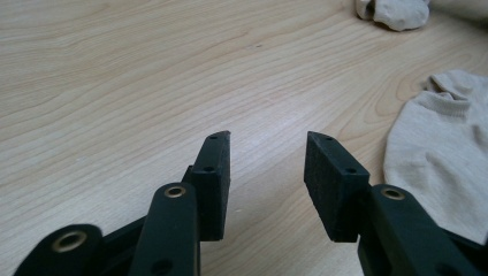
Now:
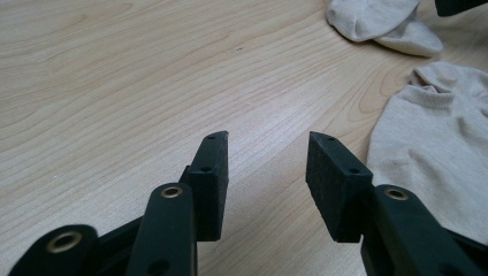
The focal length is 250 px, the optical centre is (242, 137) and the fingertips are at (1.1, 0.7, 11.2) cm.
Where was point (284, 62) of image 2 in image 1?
[303, 61]
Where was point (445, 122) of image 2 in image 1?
[461, 129]
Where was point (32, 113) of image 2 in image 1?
[55, 96]
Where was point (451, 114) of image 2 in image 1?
[466, 121]
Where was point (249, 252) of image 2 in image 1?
[255, 253]
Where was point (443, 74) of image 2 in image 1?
[459, 82]
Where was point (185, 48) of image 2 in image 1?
[206, 42]
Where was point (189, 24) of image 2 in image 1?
[209, 19]
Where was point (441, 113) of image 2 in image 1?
[456, 120]
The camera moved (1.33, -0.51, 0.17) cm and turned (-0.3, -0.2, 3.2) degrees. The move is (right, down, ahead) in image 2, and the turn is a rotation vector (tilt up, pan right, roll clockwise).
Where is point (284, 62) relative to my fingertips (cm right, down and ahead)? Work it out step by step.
Match in image 1: (303, 61)
Lens distortion: small
Without the rotation = (303, 61) rotated by (0.3, 0.2, -3.2) degrees = (300, 56)
Shift in x = 300 - 284 = 16 px
Pixels from centre = 300 - 242 = 58 px
Depth = (focal length · move right - pixels from centre · move ahead) / shift = (250 · 1.33 - 58 · 0.17) / 16 = (332.5 - 9.86) / 16 = 322.64 / 16 = 20.2 cm
Right of the camera = (x - centre x) · depth / focal length = (284 - 242) · 20.2 / 250 = 3.4 cm
Down from the camera = (y - centre y) · depth / focal length = (62 - 137) · 20.2 / 250 = -6.1 cm
From the fingertips = (right, down, depth) - fingertips = (3.4, -6.1, 20.2) - (1.1, 0.7, 11.2) = (2.3, -6.8, 9.0) cm
Is that point where the fingertips would close? no
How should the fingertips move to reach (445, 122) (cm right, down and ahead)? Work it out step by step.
Match in image 1: (461, 129)
Lens distortion: small
Without the rotation = (461, 129) rotated by (0.3, 0.2, -3.2) degrees = (462, 115)
Shift in x = 462 - 445 = 17 px
Pixels from centre = 462 - 242 = 220 px
Depth = (focal length · move right - pixels from centre · move ahead) / shift = (250 · 1.33 - 220 · 0.17) / 17 = (332.5 - 37.4) / 17 = 295.1 / 17 = 17.4 cm
Right of the camera ≈ 14.3 cm
Down from the camera ≈ -1.1 cm
From the fingertips = (right, down, depth) - fingertips = (14.3, -1.1, 17.4) - (1.1, 0.7, 11.2) = (13.2, -1.8, 6.2) cm
Is that point where the fingertips would close? no
